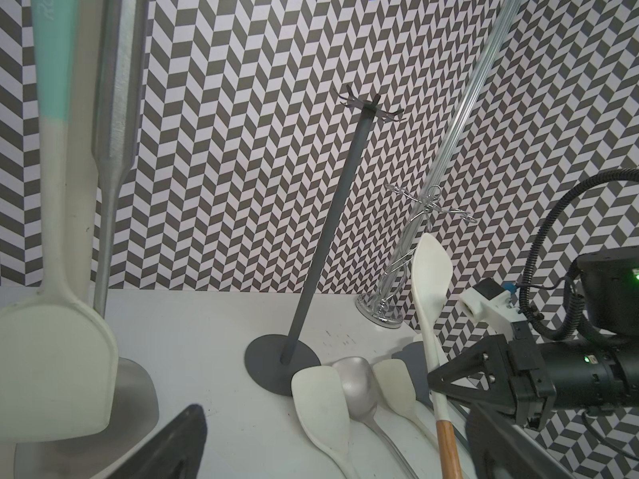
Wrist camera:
Need the farther of the surface at (48,430) and the surface at (213,150) from the camera.
1: the surface at (213,150)
2: the surface at (48,430)
1
Could you check which is nearer to the camera, the surface at (624,289) or the surface at (551,191)?
1: the surface at (551,191)
2: the surface at (624,289)
2
Can you tell me which is farther away, the surface at (145,246) or the surface at (392,161)?
1: the surface at (145,246)
2: the surface at (392,161)
2
Work out how far the surface at (78,279) is from the camera's viewpoint.
1: 381 mm
2: 201 mm
2
Straight-line distance, the surface at (48,430) to the surface at (78,279)?
1: 47 mm
2: 103 mm
3: 22 mm
4: 10 mm
2
Straight-line distance, the surface at (392,161) to the surface at (145,246)?
1: 291 mm
2: 617 mm
3: 1305 mm
4: 2762 mm
2
